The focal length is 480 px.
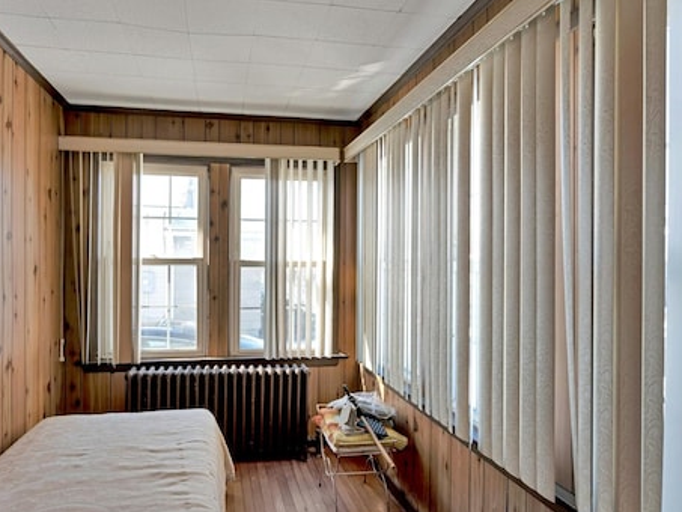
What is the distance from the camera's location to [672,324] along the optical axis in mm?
1283

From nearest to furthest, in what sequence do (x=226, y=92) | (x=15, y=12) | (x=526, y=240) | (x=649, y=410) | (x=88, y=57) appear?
(x=649, y=410) → (x=526, y=240) → (x=15, y=12) → (x=88, y=57) → (x=226, y=92)

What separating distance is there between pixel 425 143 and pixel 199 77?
57.0 inches

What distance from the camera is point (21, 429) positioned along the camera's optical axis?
8.74 ft

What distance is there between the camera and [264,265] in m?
3.79

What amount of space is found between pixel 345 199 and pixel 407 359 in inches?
60.6

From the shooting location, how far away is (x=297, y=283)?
3.75m

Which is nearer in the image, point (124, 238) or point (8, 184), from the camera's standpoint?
point (8, 184)

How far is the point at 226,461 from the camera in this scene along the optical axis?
2781 millimetres

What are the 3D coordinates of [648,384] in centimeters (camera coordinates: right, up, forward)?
(78, -33, 130)

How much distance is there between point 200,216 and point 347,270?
1.24 m

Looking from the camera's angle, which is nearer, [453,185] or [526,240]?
[526,240]

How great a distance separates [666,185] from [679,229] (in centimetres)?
11

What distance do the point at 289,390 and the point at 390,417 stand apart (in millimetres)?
862

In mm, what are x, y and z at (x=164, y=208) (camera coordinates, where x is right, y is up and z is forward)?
(-1356, 362, 3623)

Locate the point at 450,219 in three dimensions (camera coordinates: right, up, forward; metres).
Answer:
(0.52, 0.17, 2.38)

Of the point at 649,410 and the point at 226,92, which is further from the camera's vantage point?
the point at 226,92

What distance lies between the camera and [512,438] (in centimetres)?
186

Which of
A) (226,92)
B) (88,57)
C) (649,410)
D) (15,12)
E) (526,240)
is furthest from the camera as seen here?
(226,92)

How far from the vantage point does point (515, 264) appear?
186 centimetres

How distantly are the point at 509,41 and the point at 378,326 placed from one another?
6.62 ft

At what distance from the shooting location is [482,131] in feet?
6.84

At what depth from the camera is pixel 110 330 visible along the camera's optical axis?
3.40m
